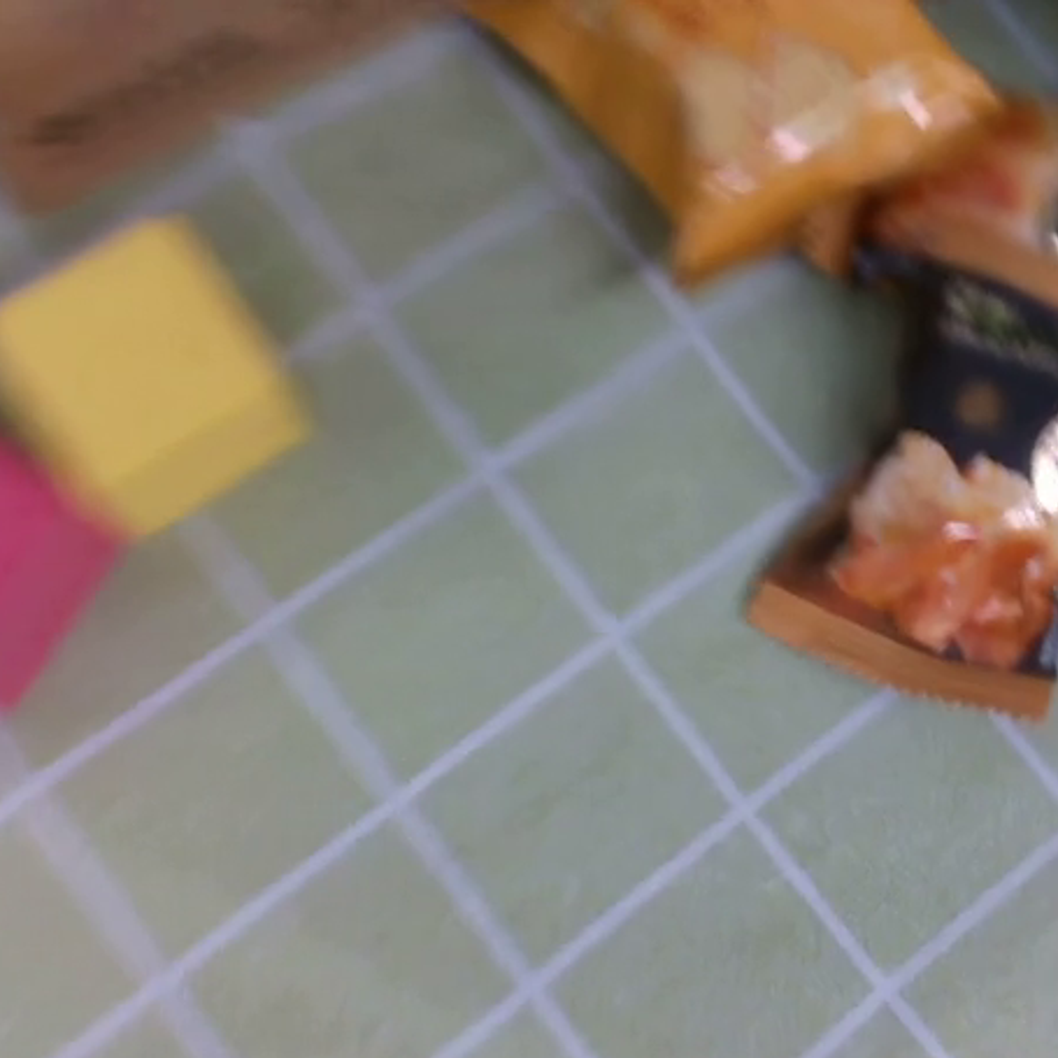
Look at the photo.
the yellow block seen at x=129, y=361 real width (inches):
1.6
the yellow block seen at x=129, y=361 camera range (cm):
23.6
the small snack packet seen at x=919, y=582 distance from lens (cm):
26.4
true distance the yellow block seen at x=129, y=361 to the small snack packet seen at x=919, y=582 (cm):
14.5
